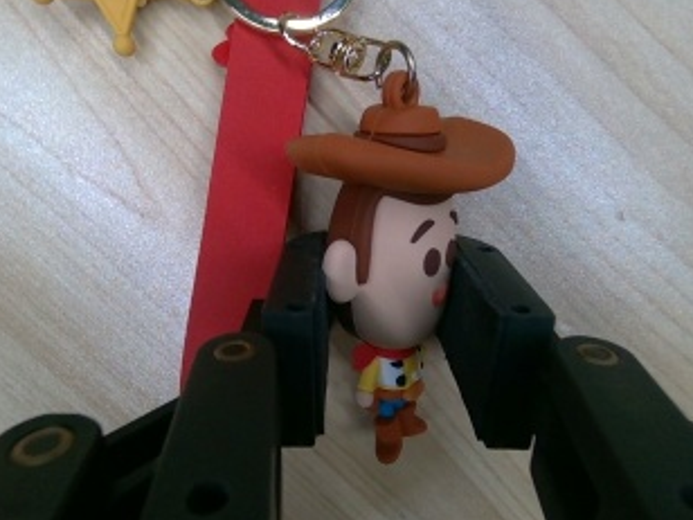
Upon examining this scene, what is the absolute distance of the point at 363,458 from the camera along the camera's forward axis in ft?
0.38

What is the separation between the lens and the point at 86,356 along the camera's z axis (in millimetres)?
109

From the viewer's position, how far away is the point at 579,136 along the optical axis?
0.353 ft

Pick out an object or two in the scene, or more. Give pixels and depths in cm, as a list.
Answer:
- smooth rubbery cowboy figurine [394, 282]: 8.4 cm

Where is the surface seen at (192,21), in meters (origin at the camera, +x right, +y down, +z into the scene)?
(-0.032, -0.050, 0.101)

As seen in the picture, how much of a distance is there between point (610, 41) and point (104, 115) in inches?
4.32

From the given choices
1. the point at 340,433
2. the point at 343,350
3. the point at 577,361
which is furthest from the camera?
the point at 340,433

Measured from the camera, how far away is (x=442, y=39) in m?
0.10

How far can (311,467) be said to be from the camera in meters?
0.12

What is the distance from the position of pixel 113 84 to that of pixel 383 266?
0.228 feet

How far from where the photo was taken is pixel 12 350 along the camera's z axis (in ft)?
0.35

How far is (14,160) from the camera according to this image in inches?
4.06

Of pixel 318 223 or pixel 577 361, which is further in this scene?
pixel 318 223

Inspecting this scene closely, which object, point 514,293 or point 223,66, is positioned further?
point 223,66

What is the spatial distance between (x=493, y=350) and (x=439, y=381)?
0.117 ft

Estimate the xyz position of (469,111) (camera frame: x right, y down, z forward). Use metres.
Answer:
(0.027, -0.032, 0.106)

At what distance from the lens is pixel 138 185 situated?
10.5 centimetres

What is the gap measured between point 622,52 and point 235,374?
104 millimetres
